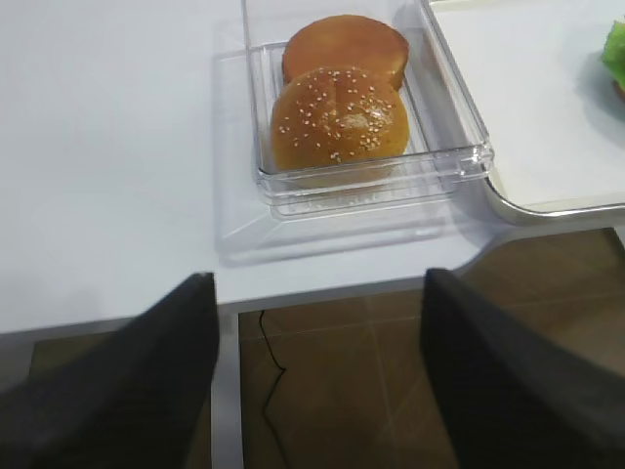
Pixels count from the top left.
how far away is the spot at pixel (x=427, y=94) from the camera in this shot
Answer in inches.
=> 14.3 inches
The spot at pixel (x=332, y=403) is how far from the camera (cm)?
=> 100.3 centimeters
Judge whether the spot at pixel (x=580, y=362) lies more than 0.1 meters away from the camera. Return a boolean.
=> False
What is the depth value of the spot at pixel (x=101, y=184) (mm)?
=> 338 millimeters
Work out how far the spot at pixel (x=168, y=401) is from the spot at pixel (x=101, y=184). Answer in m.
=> 0.284 meters
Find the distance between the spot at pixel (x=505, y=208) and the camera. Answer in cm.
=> 28.4 centimeters
